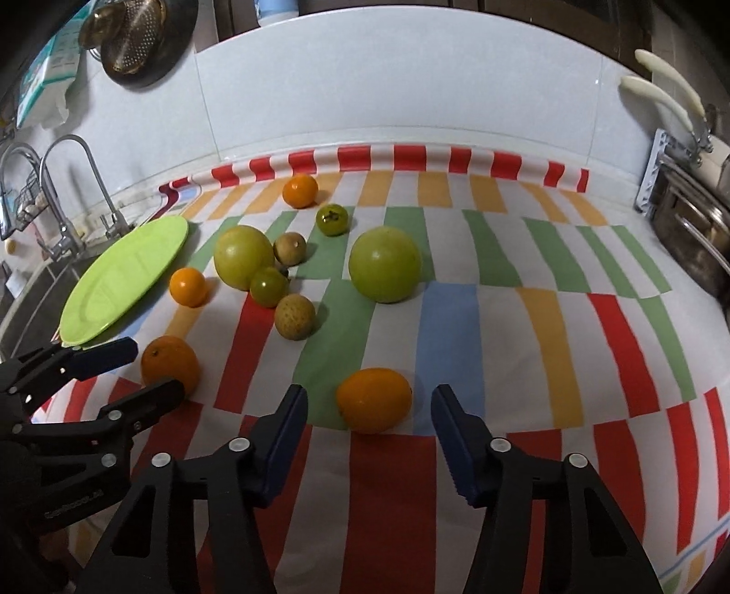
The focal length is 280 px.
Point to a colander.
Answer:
(136, 41)

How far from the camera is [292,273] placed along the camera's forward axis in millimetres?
218

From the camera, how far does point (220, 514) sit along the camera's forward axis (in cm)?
4.6

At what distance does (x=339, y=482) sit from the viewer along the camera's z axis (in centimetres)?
11.6

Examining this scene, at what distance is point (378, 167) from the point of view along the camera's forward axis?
0.346 meters

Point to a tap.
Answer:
(58,209)

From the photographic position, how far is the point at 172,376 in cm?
12.3

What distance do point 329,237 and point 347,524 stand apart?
0.222 meters

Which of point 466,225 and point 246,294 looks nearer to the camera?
point 246,294

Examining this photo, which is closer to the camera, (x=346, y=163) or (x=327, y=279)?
(x=327, y=279)

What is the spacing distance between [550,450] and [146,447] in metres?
0.240

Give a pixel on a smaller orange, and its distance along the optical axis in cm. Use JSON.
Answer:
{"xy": [374, 400], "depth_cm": 12.0}

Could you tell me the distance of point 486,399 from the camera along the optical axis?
5.43 inches

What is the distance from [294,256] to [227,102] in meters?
0.316

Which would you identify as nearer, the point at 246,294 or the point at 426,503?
the point at 426,503

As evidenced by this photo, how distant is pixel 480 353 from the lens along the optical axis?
157 mm

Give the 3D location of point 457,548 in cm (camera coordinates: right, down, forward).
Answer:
(4.0, 10.5, 8.9)

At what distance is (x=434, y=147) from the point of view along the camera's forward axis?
1.025 ft

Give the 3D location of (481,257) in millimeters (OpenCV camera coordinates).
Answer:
(93, -47, 215)

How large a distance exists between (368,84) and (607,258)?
0.350 meters
